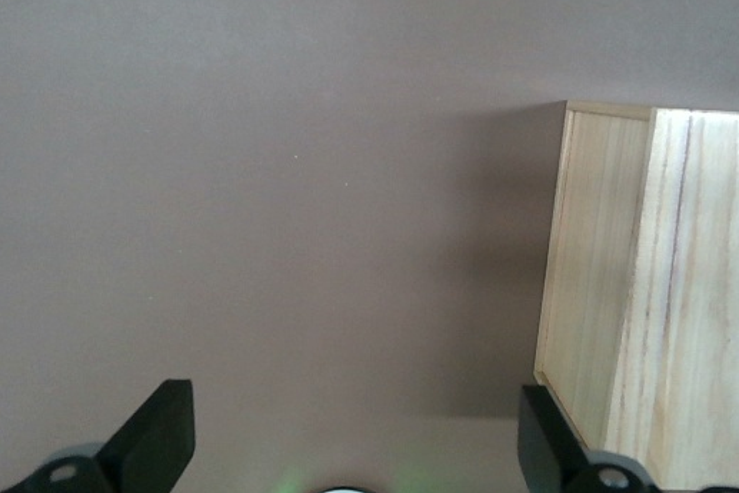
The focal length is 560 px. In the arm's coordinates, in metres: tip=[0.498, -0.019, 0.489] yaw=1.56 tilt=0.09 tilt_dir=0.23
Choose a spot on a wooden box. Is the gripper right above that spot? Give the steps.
Wooden box: pixel (691, 347)
Going straight down, the gripper lands at: (374, 188)
Error right in the picture ≈ 0.272 m
Error up in the picture ≈ -0.115 m
Picture right, in the arm's axes = (cos(yaw), sin(yaw)) = (cos(1.56), sin(1.56)) = (0.011, 1.000)
Picture up, in the arm's axes = (-sin(yaw), cos(yaw)) = (-1.000, 0.011)
Move = error right · picture right + error up · picture up = 0.272 · (0.011, 1.000) + (-0.115) · (-1.000, 0.011) = (0.118, 0.271) m
Goal = tip + move = (0.498, -0.019) + (0.118, 0.271) = (0.616, 0.252) m
Length of the move = √(0.118² + 0.271²) = 0.296 m
Lined up (within 0.02 m)? 0.296 ≥ 0.02, so no
